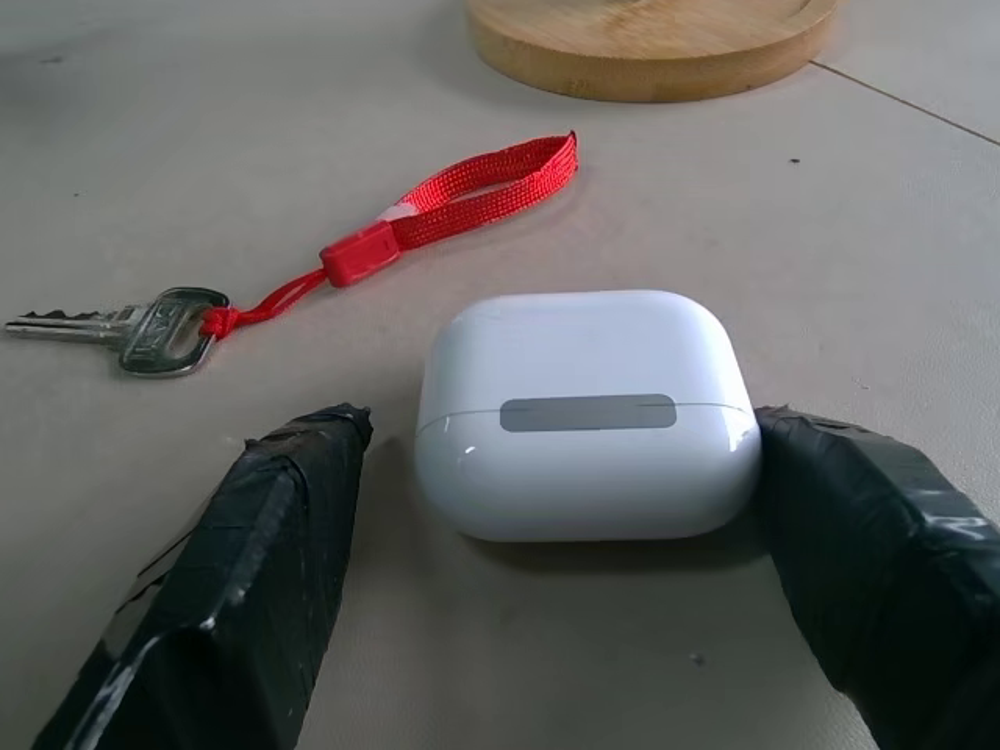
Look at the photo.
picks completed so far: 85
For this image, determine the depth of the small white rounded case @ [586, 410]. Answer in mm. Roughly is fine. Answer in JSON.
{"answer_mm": 86}

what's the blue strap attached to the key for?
The strap is red, not blue; probably for carrying it.

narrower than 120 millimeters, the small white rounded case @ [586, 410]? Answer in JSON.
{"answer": true}

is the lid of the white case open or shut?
The white case's lid is shut.

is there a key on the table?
Yes, there's a metal key on the left.

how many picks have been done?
85 picks have been completed so far.

